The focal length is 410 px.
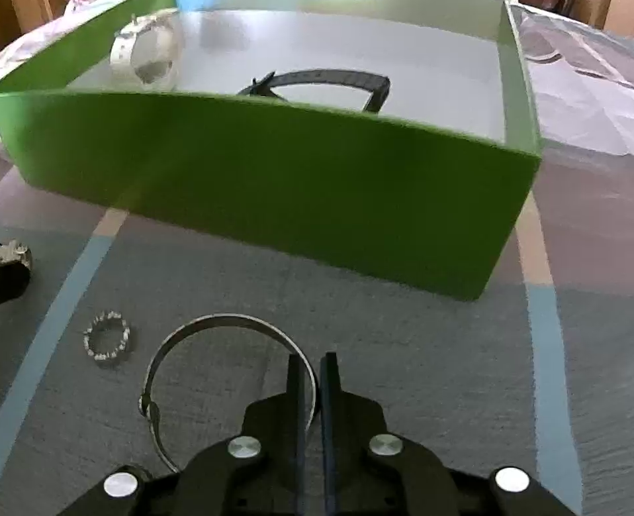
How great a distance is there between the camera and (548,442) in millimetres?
120

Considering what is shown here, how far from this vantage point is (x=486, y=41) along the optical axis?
0.809ft

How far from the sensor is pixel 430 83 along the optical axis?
26.8 cm

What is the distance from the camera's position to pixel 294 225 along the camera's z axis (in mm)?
160

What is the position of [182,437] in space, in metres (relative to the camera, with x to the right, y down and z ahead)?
(-0.047, 0.062, 0.127)

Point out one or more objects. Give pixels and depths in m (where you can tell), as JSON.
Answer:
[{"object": "thin silver wire bangle", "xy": [215, 320]}, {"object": "white watch strap", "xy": [142, 51], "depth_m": 0.240}, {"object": "black band", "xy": [321, 81]}]

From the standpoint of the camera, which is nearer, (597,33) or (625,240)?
(625,240)

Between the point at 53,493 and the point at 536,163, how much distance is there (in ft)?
0.642

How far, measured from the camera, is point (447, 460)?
120 millimetres

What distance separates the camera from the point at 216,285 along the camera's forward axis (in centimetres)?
16.8

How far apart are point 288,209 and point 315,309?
4.0 cm

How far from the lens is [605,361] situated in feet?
0.450

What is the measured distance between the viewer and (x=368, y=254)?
0.518 ft

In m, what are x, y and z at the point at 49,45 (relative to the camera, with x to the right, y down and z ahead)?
(-0.175, -0.141, 0.199)

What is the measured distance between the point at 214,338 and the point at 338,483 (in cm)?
9.3

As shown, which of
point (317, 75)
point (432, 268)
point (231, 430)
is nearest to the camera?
point (231, 430)

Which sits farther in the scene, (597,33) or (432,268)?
(597,33)

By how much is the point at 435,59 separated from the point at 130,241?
9.54 inches
